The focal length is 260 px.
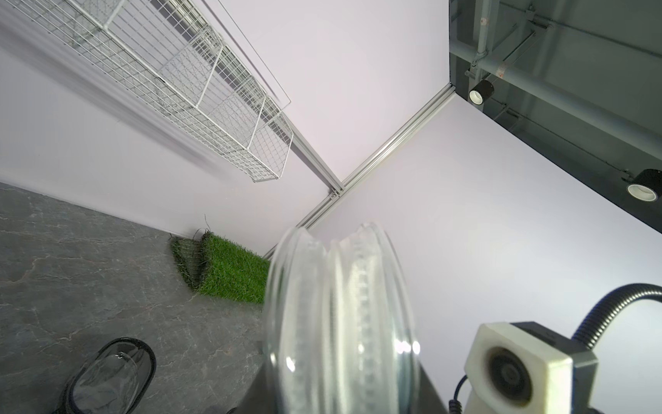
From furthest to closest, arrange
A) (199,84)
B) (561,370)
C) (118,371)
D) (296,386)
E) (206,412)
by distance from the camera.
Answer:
1. (199,84)
2. (206,412)
3. (118,371)
4. (561,370)
5. (296,386)

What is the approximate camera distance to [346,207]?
989 millimetres

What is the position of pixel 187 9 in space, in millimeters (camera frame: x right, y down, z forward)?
(-230, -297, 408)

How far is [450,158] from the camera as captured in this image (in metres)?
0.903

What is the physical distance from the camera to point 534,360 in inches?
3.74

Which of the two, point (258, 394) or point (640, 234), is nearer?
point (258, 394)

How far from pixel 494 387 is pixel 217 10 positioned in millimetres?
561

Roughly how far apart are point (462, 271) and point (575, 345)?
2.396 feet

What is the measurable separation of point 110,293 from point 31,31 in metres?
0.370

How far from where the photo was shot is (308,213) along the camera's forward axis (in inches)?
39.45

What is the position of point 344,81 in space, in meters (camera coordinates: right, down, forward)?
(0.037, -0.311, 0.681)

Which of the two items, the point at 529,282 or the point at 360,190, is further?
the point at 360,190

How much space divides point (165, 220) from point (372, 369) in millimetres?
707

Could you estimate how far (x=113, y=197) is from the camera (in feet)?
1.767

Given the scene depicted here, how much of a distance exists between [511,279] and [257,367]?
0.839 meters

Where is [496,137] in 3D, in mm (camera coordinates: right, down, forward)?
(560, -220, 872)

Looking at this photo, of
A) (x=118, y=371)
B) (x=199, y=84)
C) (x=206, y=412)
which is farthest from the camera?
(x=199, y=84)

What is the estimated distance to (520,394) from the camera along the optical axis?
97mm

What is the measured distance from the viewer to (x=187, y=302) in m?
0.551

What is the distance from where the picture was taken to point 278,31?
507 mm

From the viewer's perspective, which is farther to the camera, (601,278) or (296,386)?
(601,278)

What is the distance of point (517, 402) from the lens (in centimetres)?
9.7
